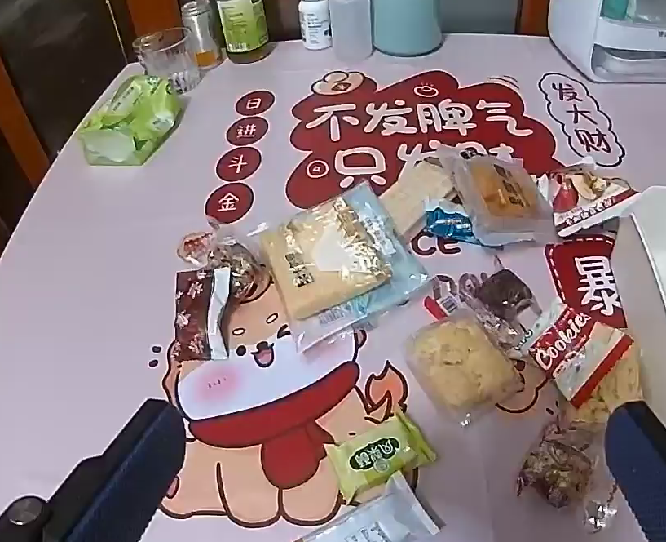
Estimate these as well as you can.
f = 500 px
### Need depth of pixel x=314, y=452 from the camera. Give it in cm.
roughly 37 cm

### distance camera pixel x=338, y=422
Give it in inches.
roughly 15 in

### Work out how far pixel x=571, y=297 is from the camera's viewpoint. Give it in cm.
roughly 43 cm

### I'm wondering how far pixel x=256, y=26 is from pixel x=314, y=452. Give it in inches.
roughly 25 in

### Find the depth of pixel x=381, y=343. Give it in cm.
roughly 43 cm

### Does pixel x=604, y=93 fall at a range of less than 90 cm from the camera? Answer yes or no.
yes

